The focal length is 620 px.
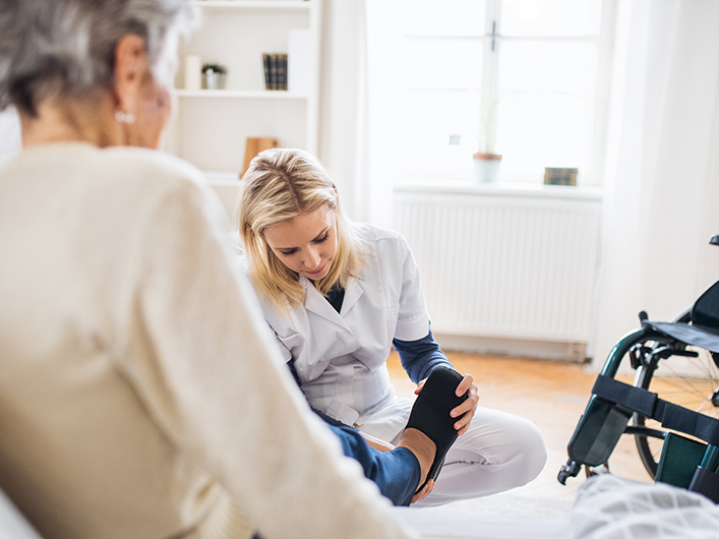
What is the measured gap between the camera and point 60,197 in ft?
1.55

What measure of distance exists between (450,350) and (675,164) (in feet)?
4.64

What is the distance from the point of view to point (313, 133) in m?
3.01

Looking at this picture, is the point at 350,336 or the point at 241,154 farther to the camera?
the point at 241,154

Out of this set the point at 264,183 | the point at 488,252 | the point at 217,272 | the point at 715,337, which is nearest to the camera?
the point at 217,272

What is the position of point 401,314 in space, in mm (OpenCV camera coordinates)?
(100, 111, 1522)

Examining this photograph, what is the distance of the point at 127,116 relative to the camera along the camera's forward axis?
0.57 m

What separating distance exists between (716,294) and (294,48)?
2.05m

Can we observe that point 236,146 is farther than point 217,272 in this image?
Yes

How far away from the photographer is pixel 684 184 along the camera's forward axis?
305 cm

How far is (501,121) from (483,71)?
0.28m

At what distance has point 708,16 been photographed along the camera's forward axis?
292 centimetres

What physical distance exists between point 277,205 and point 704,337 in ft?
4.14

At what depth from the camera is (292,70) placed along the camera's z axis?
2972 mm

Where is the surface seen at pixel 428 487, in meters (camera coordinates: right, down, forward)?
(0.12, 0.38, 1.08)

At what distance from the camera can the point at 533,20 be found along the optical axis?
3291mm

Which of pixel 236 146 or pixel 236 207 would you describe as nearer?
pixel 236 207

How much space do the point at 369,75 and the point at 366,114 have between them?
0.18 meters

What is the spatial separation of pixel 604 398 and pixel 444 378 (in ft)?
2.43

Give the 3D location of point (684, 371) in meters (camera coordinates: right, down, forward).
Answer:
(1.60, 0.50, 3.17)

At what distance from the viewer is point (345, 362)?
1.46 meters

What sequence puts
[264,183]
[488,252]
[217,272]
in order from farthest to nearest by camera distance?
[488,252], [264,183], [217,272]

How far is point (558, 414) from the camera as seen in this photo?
261 cm
